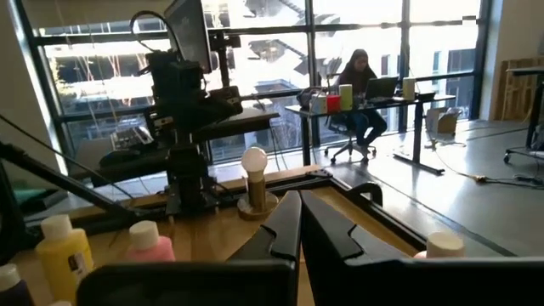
(1) Reading the camera's view from left to right, is the gripper reached before the white cap at x=142, y=230? Format: JSON
Solution: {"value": "no"}
(2) Would an arrow drawn from the gripper pointing away from the white cap at x=142, y=230 aim to the right or left? Format: JSON
Solution: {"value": "right"}
